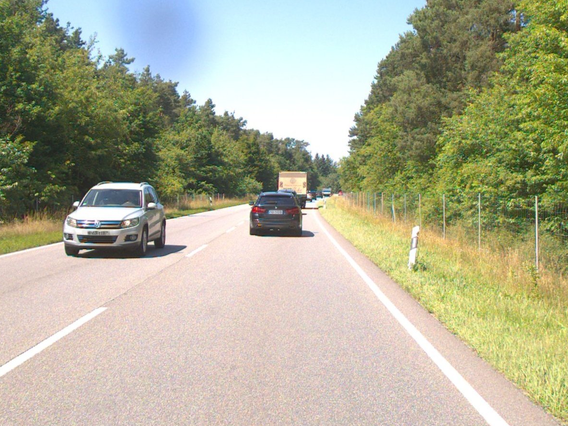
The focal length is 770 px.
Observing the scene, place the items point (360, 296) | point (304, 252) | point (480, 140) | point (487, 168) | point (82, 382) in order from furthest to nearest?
point (480, 140) → point (487, 168) → point (304, 252) → point (360, 296) → point (82, 382)

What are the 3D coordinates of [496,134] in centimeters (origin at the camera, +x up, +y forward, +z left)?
(287, 2947, -818)

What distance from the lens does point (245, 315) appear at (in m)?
9.65

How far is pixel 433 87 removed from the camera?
55.4 metres

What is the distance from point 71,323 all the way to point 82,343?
3.73ft

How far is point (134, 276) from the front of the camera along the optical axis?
13874 millimetres

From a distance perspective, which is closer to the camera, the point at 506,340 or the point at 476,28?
the point at 506,340

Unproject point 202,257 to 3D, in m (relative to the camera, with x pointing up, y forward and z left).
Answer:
(-0.96, 17.84, 1.86)

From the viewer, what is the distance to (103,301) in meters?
10.7

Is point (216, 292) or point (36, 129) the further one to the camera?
point (36, 129)

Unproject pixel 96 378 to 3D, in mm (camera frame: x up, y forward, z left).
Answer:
(-1286, 6388, 1531)

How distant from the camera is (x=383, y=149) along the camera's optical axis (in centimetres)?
6528

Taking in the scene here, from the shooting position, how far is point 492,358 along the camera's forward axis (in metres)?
7.19

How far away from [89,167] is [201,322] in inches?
1397

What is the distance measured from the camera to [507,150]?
27.6 meters

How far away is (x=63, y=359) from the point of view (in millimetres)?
7123

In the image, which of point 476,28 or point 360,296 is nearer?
point 360,296

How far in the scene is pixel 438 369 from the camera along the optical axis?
683 cm

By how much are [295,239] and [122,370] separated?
18599 millimetres

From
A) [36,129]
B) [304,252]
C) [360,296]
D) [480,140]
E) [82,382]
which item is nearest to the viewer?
[82,382]

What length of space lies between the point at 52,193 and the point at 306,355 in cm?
2997

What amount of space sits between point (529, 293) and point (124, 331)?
20.7 ft

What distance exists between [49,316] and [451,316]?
15.9 feet
